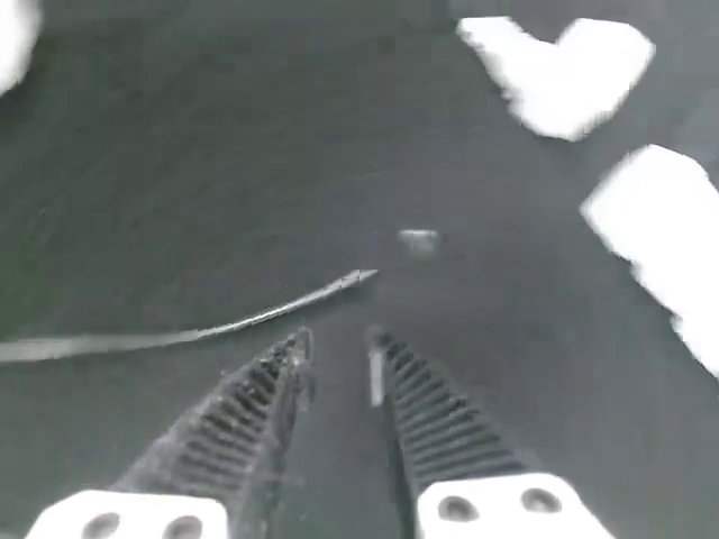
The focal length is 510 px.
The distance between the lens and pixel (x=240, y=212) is 7.2 inches.
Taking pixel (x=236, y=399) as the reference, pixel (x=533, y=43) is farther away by 5.3 inches.
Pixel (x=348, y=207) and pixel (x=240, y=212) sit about 1.6 inches from each other.
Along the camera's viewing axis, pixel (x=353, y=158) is 7.9 inches out.
